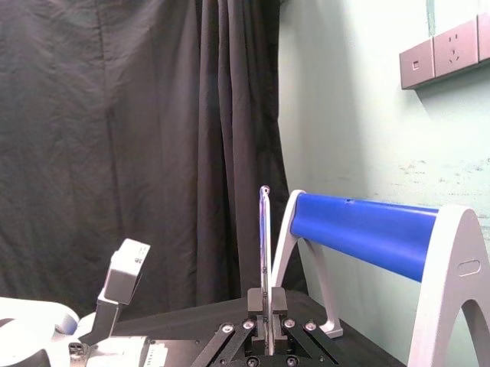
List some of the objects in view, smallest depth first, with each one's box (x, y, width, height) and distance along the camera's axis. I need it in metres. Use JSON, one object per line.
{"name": "blue and white rack", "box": [272, 190, 218, 177], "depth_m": 0.253}
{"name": "pink wall socket", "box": [434, 18, 45, 59], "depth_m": 0.576}
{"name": "pink wall socket", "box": [400, 39, 35, 50], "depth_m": 0.660}
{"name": "black curtain", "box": [0, 0, 288, 317], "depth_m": 1.160}

